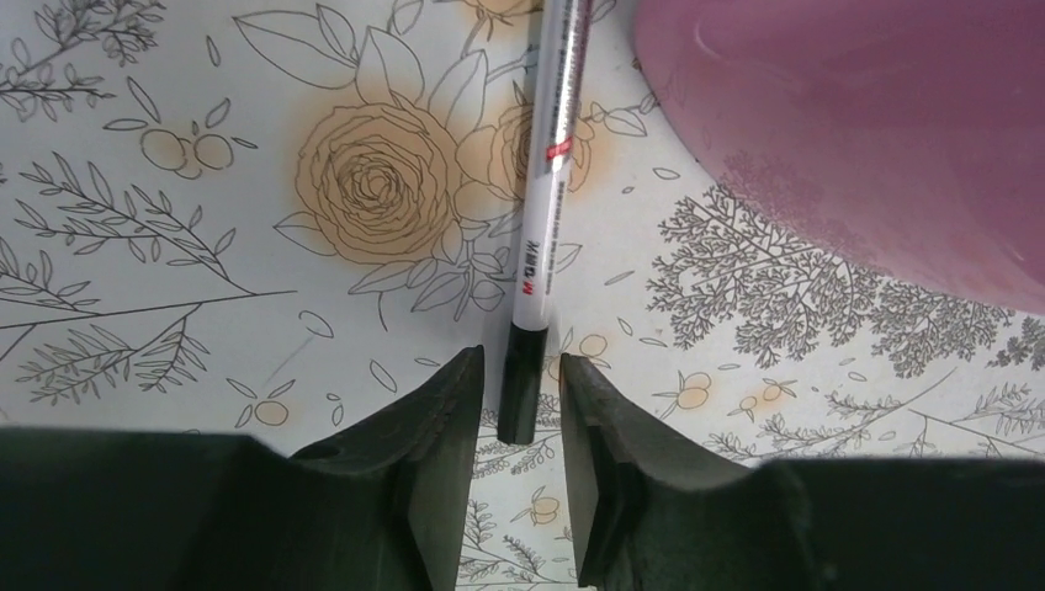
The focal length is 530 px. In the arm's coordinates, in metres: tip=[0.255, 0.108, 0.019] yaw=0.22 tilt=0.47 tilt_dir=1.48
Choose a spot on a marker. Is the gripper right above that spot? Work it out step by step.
Marker: pixel (550, 186)
Spot straight below the gripper: (515, 358)
Gap right in the image ≈ 0.009 m
Gap up in the image ≈ 0.049 m
Image right, in the arm's axes = (cos(yaw), sin(yaw)) = (cos(0.22), sin(0.22)) = (0.976, 0.218)
Image up, in the arm's axes = (-sin(yaw), cos(yaw)) = (-0.218, 0.976)
Move = gap right * image right + gap up * image up = 0.009 * (0.976, 0.218) + 0.049 * (-0.218, 0.976) = (-0.002, 0.050) m
Goal = tip + move = (0.255, 0.108) + (-0.002, 0.050) = (0.253, 0.158) m
Distance to move = sqrt((-0.002)^2 + 0.050^2) = 0.050 m
Lined up (within 0.02 m)? 0.050 >= 0.02, so no
